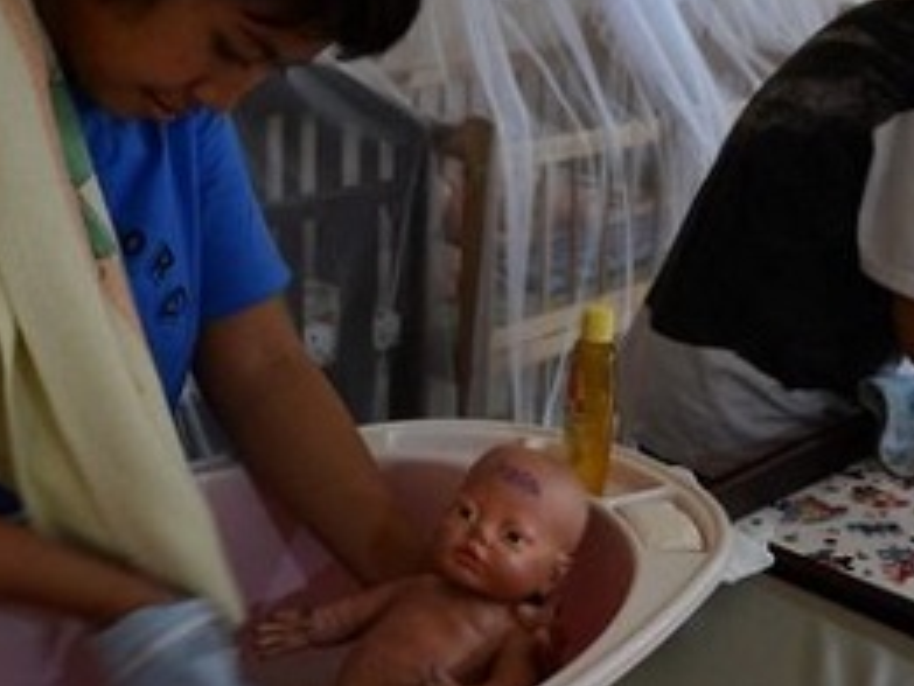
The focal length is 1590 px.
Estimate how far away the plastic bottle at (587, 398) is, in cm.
126.7
